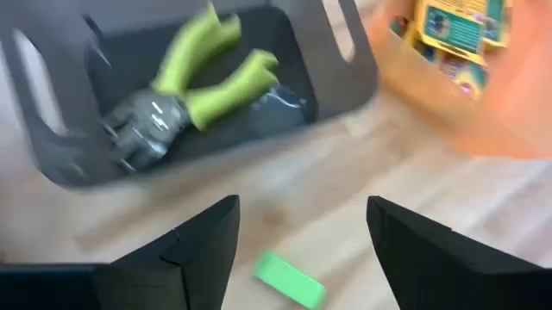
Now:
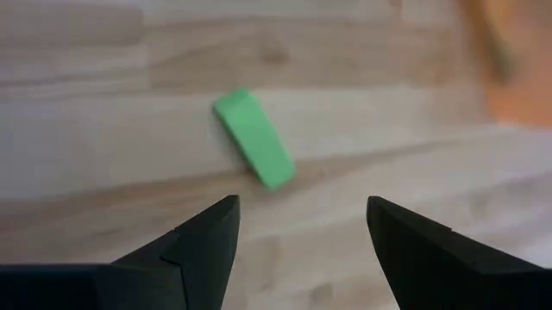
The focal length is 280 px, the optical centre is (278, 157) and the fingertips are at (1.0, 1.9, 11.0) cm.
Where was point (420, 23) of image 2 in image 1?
[367, 130]
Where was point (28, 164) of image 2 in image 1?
out of view
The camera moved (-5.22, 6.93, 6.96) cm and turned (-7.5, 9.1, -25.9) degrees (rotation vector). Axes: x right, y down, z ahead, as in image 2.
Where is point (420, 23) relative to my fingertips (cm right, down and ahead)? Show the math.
Match in image 1: (367, 130)
Lens distortion: small
Corrected for the turn = (367, 130) rotated by (7.5, -9.1, 25.9) degrees = (333, 126)
Shift in y = 126 - 23 = 103 px
Pixels from centre = 126 - 157 = -31 px
Depth = (focal length · move down - pixels from centre · move ahead) / shift = (280 · 6.93 - (-31) · 6.96) / 103 = (1940.4 - (-215.76)) / 103 = 2156.16 / 103 = 20.9 cm
Right of the camera ≈ 10.7 cm
Down from the camera ≈ -10.2 cm
From the fingertips = (right, down, depth) - fingertips = (10.7, -10.2, 20.9) - (1.0, 1.9, 11.0) = (9.7, -12.1, 9.9) cm
Would closing now pinch that exact spot? no
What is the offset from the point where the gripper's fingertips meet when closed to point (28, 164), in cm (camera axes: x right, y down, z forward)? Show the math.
Match in image 1: out of view, so can't triangulate
Depth by eye ≈ 13.3 cm
Right of the camera = (x - centre x) · depth / focal length = (28 - 278) · 13.3 / 280 = -11.9 cm
Down from the camera = (y - centre y) · depth / focal length = (164 - 157) · 13.3 / 280 = 0.3 cm
From the fingertips = (right, down, depth) - fingertips = (-11.9, 0.3, 13.3) - (1.0, 1.9, 11.0) = (-12.9, -1.6, 2.3) cm
Would closing now pinch that exact spot? no
